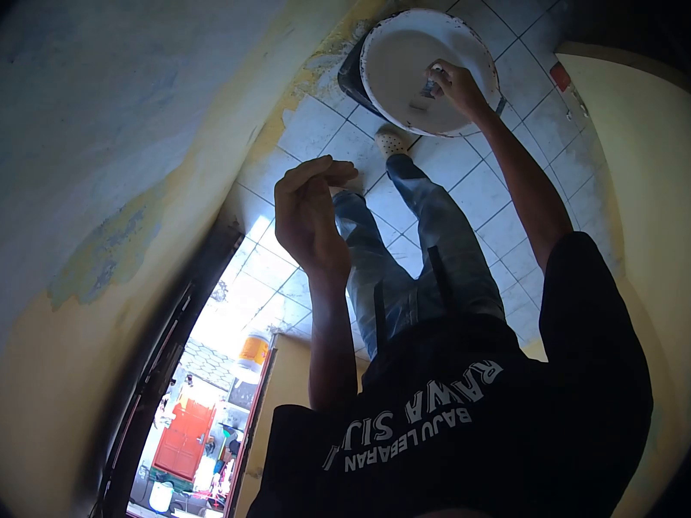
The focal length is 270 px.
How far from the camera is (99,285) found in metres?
0.361

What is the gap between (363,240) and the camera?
95.8cm

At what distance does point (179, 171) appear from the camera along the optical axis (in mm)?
540

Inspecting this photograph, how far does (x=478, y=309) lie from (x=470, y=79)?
43.2 cm

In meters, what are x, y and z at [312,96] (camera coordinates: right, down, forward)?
(-0.139, -0.734, 1.022)

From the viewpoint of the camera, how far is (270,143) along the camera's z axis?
1.189 meters

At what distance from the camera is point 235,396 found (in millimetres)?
2437

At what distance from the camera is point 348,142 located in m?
1.166

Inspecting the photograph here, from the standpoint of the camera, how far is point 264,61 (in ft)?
1.789

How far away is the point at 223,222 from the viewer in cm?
146.9

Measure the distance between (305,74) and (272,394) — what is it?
203.5cm

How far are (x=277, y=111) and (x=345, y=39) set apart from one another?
472 mm

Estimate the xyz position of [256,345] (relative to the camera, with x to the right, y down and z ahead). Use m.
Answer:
(-0.827, 0.817, 2.300)

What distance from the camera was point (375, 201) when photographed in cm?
136.0

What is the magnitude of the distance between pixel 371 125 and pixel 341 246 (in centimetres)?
102.2

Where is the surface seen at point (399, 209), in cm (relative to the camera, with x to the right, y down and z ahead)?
(28.1, -25.6, 135.1)

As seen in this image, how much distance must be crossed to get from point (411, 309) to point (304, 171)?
1.338 feet
